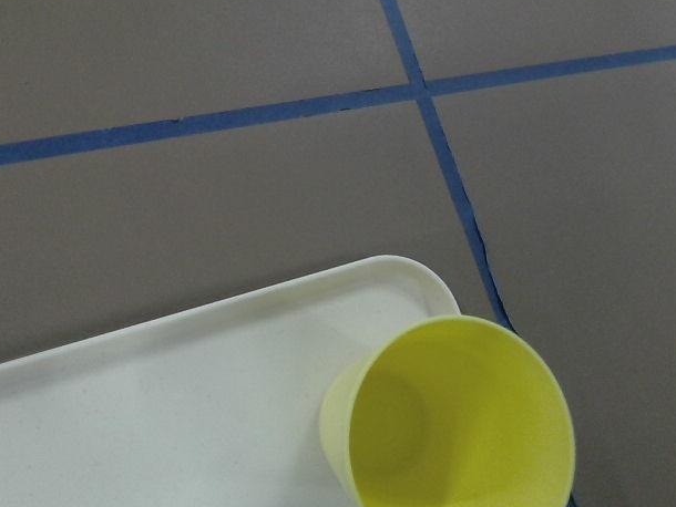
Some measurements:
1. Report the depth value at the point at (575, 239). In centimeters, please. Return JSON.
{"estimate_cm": 29.1}
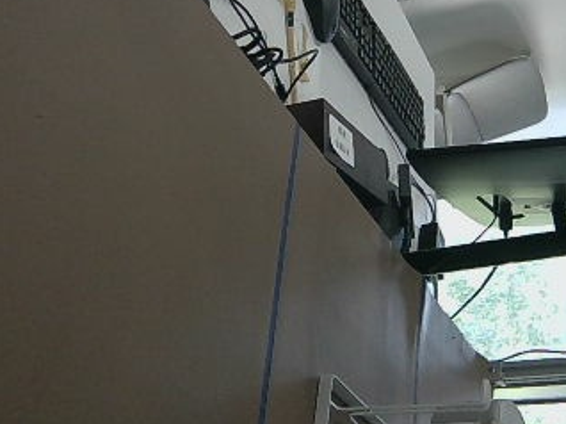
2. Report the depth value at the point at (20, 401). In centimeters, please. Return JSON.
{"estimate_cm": 47.7}
